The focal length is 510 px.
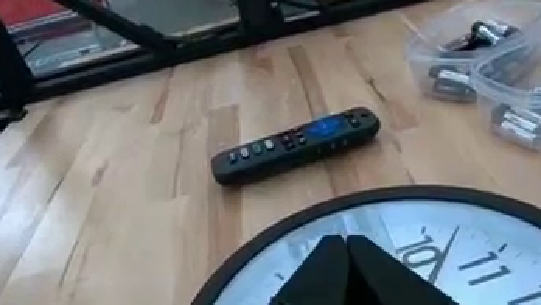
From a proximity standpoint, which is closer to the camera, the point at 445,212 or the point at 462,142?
the point at 445,212

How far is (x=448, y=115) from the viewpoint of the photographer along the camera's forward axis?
1.364ft

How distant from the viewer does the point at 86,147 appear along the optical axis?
0.551m

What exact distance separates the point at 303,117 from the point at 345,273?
402mm

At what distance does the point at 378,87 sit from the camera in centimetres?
49.7

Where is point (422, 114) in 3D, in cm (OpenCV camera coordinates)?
(13.1, -3.3, 43.0)

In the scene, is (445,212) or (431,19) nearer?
(445,212)

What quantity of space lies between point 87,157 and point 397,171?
1.054 feet

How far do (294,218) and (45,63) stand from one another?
0.672m

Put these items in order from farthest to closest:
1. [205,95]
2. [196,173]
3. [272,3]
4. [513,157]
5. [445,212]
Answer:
[272,3] > [205,95] > [196,173] > [513,157] > [445,212]

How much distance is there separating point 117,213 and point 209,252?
4.47 inches

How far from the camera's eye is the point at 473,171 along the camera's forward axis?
0.344 m

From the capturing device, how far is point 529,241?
225 millimetres

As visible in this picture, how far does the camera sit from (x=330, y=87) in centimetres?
52.5

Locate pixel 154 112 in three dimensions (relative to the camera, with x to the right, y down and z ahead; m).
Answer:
(-0.131, -0.044, 0.585)

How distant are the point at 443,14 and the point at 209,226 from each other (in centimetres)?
43.9

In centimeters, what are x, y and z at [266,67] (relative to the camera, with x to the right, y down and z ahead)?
(-0.4, -10.3, 62.1)

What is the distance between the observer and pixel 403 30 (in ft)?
2.035

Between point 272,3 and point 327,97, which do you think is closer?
point 327,97

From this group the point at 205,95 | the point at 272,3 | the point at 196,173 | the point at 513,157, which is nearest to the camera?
the point at 513,157

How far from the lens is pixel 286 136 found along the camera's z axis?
0.415 m

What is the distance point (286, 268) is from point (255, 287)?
1.9 centimetres

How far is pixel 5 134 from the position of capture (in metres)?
0.645
